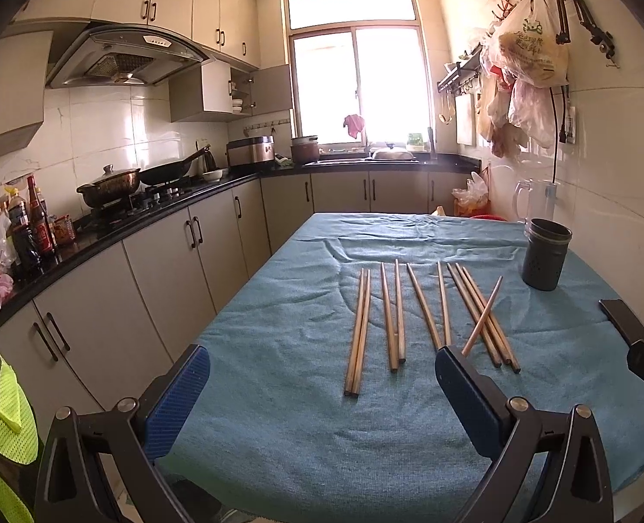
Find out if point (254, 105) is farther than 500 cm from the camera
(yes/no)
No

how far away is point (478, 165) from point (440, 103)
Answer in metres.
Roughly 0.70 m.

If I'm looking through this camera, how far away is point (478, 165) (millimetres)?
1344 mm from the camera.

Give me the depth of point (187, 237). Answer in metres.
Its depth is about 1.06 m.

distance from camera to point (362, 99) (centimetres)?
Roughly 188 cm from the viewpoint.

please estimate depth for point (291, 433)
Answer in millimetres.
Somewhere near 179 mm.

